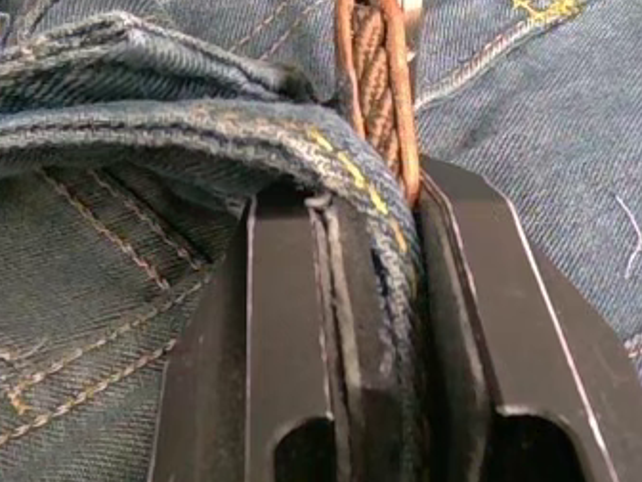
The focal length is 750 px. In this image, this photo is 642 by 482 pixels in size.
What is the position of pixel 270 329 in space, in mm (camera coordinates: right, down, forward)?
(-4, 7, 62)

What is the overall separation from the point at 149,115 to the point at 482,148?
0.067 m

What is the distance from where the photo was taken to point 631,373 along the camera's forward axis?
6.3cm

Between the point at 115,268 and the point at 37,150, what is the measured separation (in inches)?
0.95

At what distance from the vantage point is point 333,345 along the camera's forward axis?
2.49 inches

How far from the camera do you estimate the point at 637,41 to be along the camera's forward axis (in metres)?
0.156

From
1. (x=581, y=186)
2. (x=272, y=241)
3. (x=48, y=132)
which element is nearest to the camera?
(x=272, y=241)

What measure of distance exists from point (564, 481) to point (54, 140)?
0.229 feet

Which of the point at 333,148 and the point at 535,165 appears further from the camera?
the point at 535,165

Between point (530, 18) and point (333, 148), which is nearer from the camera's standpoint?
point (333, 148)

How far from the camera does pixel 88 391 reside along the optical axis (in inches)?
4.15

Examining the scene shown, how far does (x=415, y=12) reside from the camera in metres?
0.088

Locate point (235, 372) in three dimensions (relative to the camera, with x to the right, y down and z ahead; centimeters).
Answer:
(-0.7, 1.0, 6.1)

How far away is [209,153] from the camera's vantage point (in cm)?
8.4

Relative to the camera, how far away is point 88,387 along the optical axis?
106 mm

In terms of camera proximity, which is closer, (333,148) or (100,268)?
(333,148)

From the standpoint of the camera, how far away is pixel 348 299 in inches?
2.62

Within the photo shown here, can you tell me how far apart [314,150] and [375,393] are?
0.025m

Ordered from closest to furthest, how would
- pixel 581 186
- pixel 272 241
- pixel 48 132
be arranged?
pixel 272 241
pixel 48 132
pixel 581 186

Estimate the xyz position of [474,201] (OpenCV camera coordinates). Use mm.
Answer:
(15, -4, 73)

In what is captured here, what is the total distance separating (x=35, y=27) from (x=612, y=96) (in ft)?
0.392

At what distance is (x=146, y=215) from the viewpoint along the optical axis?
0.117 m
